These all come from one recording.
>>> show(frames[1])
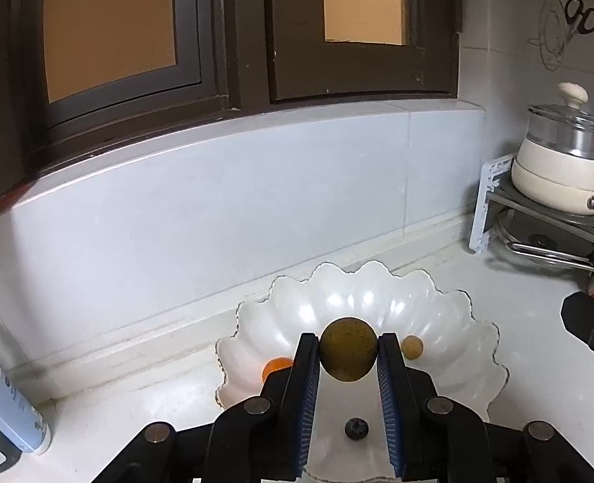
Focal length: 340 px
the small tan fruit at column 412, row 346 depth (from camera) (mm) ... 345
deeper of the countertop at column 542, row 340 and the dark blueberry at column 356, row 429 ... countertop
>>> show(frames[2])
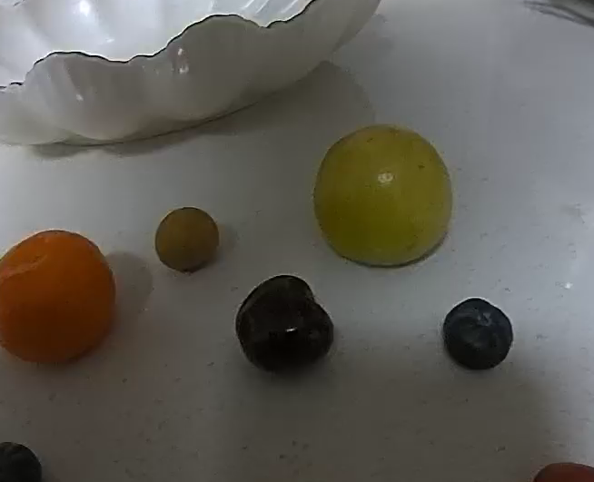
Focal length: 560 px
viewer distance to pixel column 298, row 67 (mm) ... 265
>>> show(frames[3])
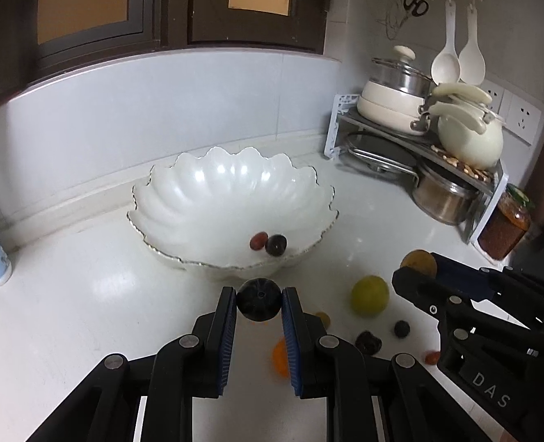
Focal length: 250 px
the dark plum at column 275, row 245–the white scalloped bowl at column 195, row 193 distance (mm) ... 181
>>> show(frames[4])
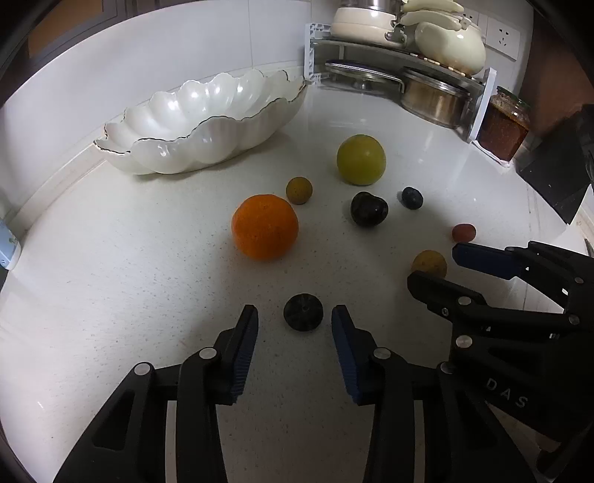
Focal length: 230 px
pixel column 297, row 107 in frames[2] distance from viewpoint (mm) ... 296
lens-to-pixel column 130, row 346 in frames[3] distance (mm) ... 214
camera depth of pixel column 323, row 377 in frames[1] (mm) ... 348
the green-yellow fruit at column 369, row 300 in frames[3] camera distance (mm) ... 258
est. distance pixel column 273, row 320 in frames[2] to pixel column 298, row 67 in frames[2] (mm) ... 153
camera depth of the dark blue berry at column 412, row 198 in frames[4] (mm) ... 184
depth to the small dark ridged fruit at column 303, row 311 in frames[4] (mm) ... 124
